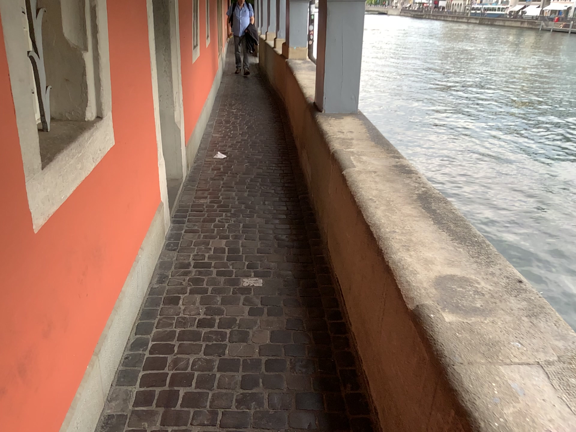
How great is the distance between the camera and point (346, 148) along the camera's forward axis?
2.93 m

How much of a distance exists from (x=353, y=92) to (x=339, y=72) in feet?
0.65

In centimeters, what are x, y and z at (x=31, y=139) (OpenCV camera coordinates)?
(-65, -20, 123)

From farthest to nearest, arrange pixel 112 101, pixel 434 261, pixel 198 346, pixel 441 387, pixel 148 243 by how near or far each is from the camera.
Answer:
pixel 148 243 → pixel 198 346 → pixel 112 101 → pixel 434 261 → pixel 441 387

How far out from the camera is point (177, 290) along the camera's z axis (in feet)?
8.32

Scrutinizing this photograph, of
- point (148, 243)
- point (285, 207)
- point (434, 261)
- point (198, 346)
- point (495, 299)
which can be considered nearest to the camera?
point (495, 299)

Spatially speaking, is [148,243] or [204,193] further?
[204,193]

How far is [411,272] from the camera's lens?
1574 millimetres

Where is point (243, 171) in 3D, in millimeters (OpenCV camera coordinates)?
(-378, -425, 4496)

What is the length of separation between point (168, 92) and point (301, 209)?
4.19ft

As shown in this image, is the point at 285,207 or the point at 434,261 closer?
the point at 434,261

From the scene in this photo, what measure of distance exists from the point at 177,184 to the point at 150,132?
1.33 metres

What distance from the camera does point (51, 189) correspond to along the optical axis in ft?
4.50

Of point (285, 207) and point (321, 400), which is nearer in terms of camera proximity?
point (321, 400)

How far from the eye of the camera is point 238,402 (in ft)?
5.94

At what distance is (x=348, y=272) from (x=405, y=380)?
2.81ft

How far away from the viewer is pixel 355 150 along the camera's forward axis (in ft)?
9.43

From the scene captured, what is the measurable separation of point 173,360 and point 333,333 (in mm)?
736

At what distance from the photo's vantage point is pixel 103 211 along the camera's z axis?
184 centimetres

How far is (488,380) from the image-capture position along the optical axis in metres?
1.12

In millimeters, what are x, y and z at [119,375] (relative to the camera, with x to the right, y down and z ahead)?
(-657, 639, 1918)

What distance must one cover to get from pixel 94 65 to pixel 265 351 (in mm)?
1352

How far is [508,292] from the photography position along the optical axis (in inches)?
58.6
